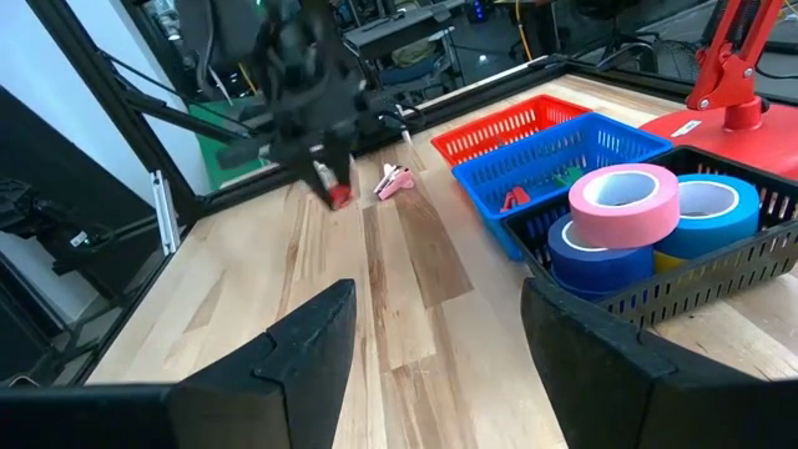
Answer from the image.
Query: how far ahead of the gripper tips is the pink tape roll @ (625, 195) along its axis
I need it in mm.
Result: 151 mm or so.
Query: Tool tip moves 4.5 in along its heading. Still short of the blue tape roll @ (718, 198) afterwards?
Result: yes
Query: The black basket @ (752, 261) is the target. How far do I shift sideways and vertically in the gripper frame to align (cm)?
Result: It's 18.2 cm to the right and 4.2 cm down.
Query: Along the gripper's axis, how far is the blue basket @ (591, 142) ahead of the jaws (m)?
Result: That'd be 0.309 m.
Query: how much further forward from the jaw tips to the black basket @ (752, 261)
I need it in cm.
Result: Estimated 10.6 cm.
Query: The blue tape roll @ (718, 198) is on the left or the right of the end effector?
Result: Right for the blue tape roll @ (718, 198).
